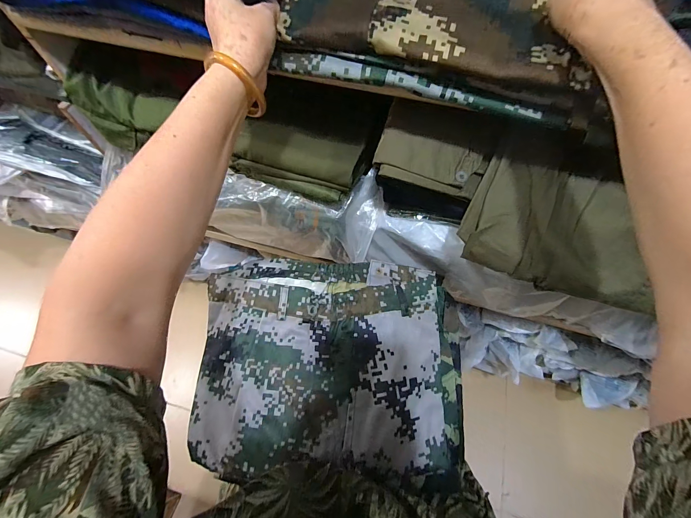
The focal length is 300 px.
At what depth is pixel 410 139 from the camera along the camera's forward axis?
0.366 meters

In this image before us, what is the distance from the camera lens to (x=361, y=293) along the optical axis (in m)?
0.428

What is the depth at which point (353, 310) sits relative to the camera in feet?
1.385

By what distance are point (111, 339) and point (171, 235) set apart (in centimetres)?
8.2

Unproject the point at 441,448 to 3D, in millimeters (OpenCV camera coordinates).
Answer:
(128, 252, 404)

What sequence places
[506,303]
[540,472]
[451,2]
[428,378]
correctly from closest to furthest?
[451,2] → [428,378] → [506,303] → [540,472]

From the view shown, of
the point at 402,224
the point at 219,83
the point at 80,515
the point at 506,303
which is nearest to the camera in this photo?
the point at 80,515

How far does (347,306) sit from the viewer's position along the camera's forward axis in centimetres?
42.3

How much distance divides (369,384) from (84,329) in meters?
0.308

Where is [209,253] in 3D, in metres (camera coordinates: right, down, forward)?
(-0.354, -0.014, 0.789)

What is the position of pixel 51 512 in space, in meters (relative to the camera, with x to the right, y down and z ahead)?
(-0.139, 0.121, 0.144)

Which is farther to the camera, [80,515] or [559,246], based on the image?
[559,246]

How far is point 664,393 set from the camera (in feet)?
0.619

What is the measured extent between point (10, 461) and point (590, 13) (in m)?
0.435

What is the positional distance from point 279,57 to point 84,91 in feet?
1.218

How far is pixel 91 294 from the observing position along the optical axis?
20.3 cm

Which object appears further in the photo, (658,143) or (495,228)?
(495,228)

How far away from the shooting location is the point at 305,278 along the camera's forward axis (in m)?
0.448

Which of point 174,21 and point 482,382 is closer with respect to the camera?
point 174,21

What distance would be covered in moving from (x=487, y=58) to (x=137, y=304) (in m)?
0.350

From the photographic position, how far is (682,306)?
7.33 inches

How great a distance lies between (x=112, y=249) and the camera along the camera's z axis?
0.211 metres

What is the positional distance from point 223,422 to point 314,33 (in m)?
0.469
